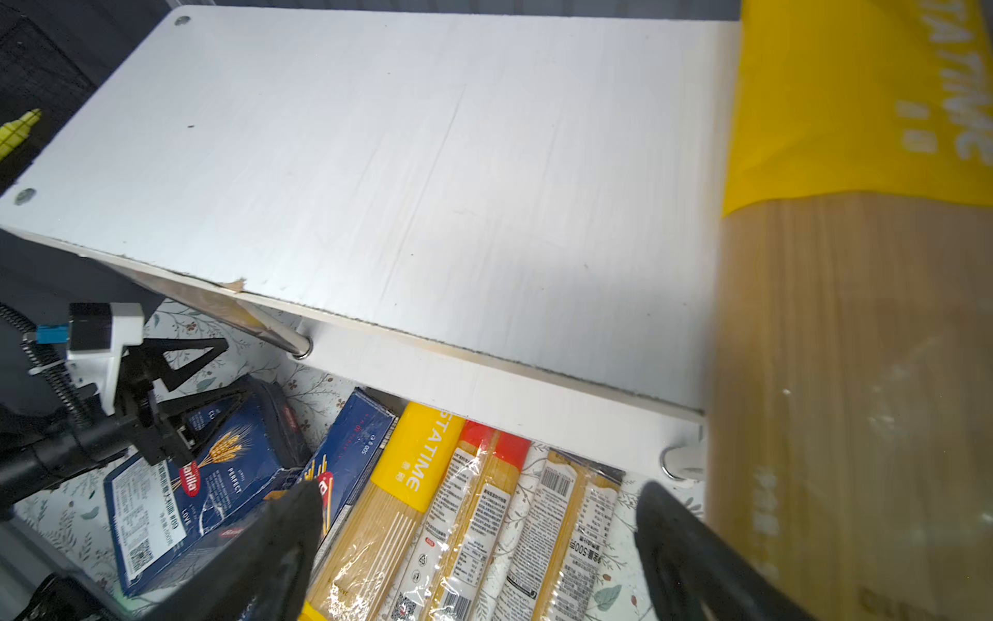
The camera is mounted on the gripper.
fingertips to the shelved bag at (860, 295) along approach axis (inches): 1
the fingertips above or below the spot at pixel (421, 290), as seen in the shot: below
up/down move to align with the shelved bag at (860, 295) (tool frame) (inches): 2 up
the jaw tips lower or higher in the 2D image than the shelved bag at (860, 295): lower
